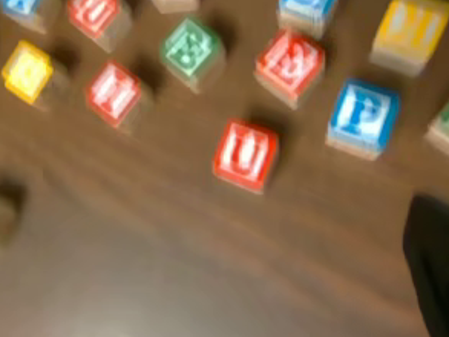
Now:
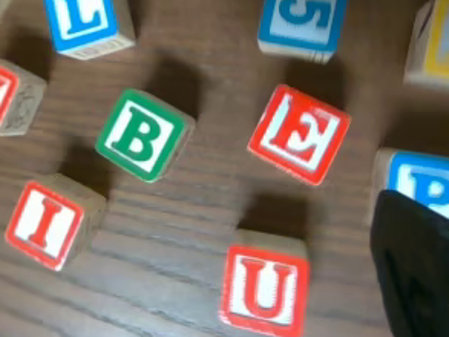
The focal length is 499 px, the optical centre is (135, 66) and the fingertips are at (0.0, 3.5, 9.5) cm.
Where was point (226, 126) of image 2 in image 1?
[246, 65]
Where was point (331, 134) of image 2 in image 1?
[311, 63]
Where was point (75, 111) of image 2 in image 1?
[150, 37]
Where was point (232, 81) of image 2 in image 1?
[257, 33]
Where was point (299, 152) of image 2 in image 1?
[288, 77]
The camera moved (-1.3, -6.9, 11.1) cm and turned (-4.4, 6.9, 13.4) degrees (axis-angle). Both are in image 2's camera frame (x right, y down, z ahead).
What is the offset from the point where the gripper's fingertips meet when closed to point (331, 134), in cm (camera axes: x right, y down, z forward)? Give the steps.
Same point in image 1: (311, 63)
Lens distortion: small
Without the rotation = (311, 63) rotated by (4.4, -6.9, -13.4) degrees = (238, -7)
Disparity in y = -7 - 134 = -141 px
Pixels from centre = -7 - 66 = -73 px
Depth = (focal length · move down - pixels from centre · move ahead) / disparity = (499 · (-6.9) - (-73) · 11.1) / (-141) = (-3443.1 - (-810.3)) / (-141) = -2632.8 / (-141) = 18.7 cm
Right of the camera = (x - centre x) · depth / focal length = (331 - 135) · 18.7 / 499 = 7.3 cm
Down from the camera = (y - centre y) · depth / focal length = (134 - 66) · 18.7 / 499 = 2.5 cm
Offset = (right, down, depth) - fingertips = (7.3, 2.5, 18.7) - (0.0, 3.5, 9.5) = (7.3, -1.0, 9.2) cm
Between the fingers? no
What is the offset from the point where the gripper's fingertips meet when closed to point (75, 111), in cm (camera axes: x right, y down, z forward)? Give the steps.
Same point in image 1: (150, 37)
Lens distortion: small
Without the rotation = (150, 37) rotated by (4.4, -6.9, -13.4) degrees = (78, 3)
Disparity in y = 3 - 111 = -108 px
Pixels from centre = 3 - 66 = -63 px
Depth = (focal length · move down - pixels from centre · move ahead) / disparity = (499 · (-6.9) - (-63) · 11.1) / (-108) = (-3443.1 - (-699.3)) / (-108) = -2743.8 / (-108) = 25.4 cm
Right of the camera = (x - centre x) · depth / focal length = (75 - 135) · 25.4 / 499 = -3.1 cm
Down from the camera = (y - centre y) · depth / focal length = (111 - 66) · 25.4 / 499 = 2.3 cm
Offset = (right, down, depth) - fingertips = (-3.1, 2.3, 25.4) - (0.0, 3.5, 9.5) = (-3.1, -1.2, 15.9) cm
Between the fingers? no
